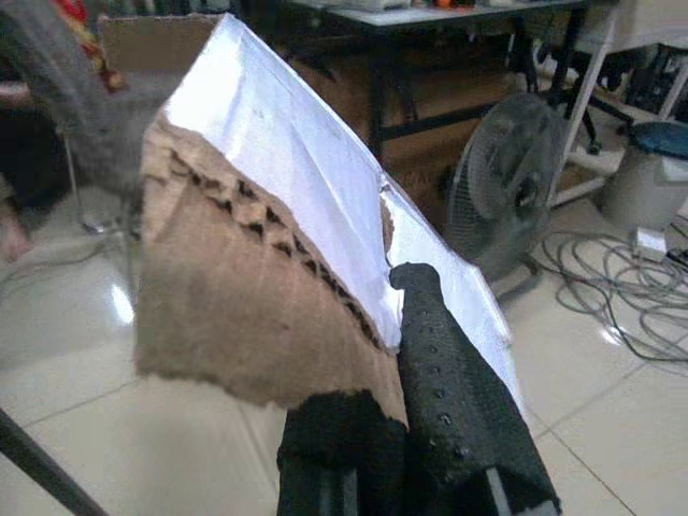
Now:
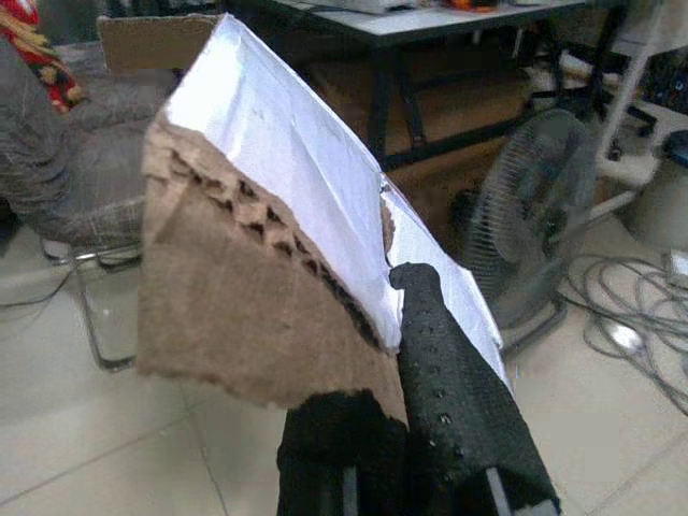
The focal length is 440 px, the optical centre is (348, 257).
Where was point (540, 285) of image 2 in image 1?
[513, 242]
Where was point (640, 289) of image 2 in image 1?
[607, 260]
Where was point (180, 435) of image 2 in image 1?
hidden
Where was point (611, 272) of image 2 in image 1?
[583, 246]
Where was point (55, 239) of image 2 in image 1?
[112, 191]
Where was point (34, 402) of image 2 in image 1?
[82, 339]
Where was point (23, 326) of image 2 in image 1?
[67, 281]
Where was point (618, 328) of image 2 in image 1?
[587, 290]
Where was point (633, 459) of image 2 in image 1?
[591, 389]
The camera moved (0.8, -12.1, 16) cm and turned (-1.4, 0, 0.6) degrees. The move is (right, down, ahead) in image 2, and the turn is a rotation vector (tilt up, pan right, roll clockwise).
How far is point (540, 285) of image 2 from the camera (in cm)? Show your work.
In image 1: (513, 242)
Lens distortion: small
With the camera's turn undone = (513, 242) rotated by (1.4, 0, -0.6) degrees = (513, 229)
Disparity in y = 229 - 285 = -56 px
Pixels from centre = 229 - 257 = -28 px
Depth = (focal length * move down - pixels from centre * move ahead) / disparity = (440 * (-12.1) - (-28) * 16) / (-56) = (-5324 - (-448)) / (-56) = -4876 / (-56) = 87.1 cm
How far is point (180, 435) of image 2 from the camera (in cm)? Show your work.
In image 1: hidden, so can't triangulate
Depth: about 87.2 cm
